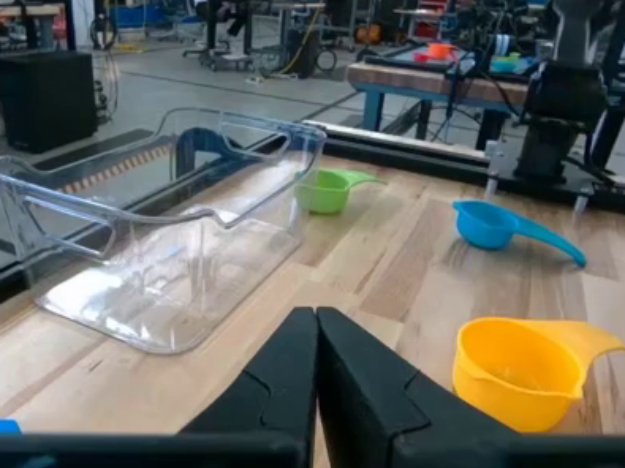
forward reach from fingertips to the basket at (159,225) - 0.19 metres
the basket L/R of the gripper - left
